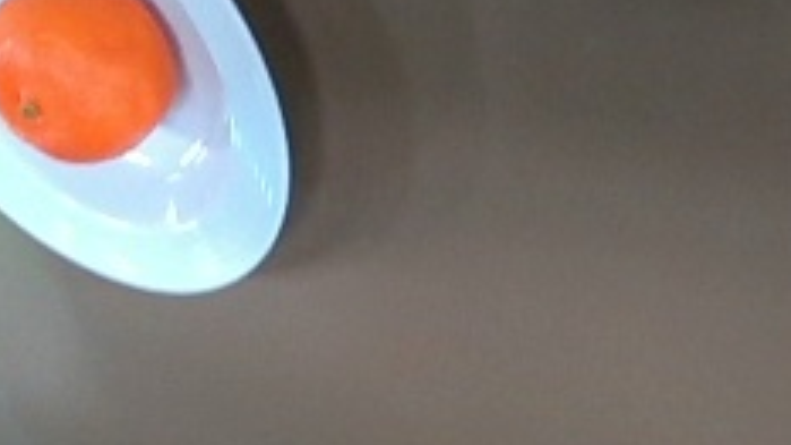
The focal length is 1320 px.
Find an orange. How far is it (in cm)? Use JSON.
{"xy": [76, 52], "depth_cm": 48.8}
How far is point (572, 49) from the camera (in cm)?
44.9
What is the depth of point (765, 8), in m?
0.41
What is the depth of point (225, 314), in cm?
63.9
